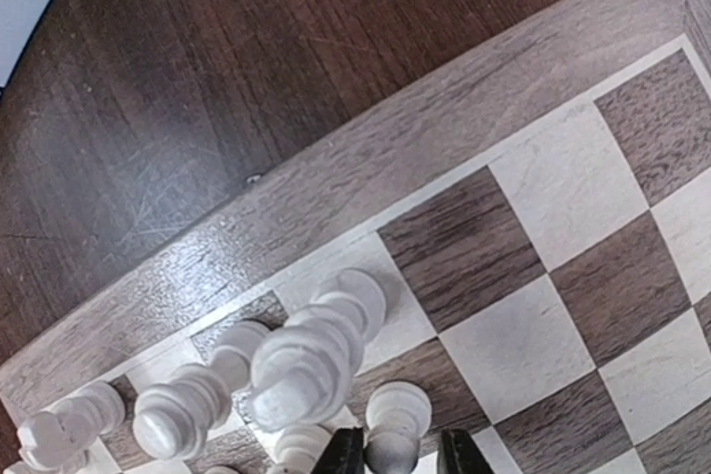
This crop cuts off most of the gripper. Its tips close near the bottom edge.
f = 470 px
<question>how far sideways is the board located at (582,214) from the tool tip
(Unit: m)</question>
<answer>right: 0.043 m</answer>
<question>What is the projected distance from the fingertips to the board located at (582,214) along the approach direction, in m?</question>
<answer>0.032 m</answer>
<question>wrist cam: the board located at (582,214) above or below the jaws' center line, how far
(Unit: m)</question>
<answer>up: 0.043 m</answer>
